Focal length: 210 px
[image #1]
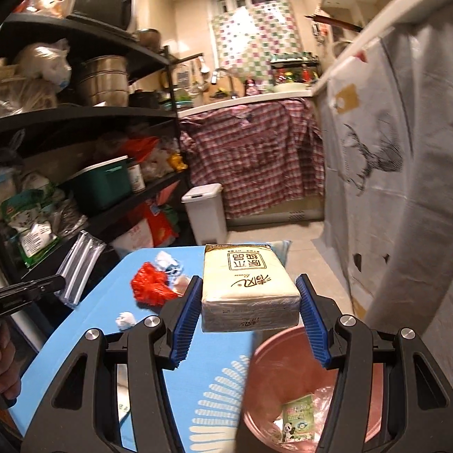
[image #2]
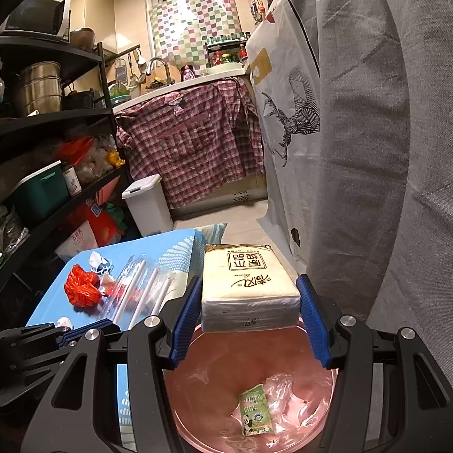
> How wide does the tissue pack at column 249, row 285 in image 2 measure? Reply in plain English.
I'd estimate 5.0 centimetres.
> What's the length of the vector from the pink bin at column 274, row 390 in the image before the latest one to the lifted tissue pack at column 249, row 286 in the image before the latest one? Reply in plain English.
40.1 centimetres
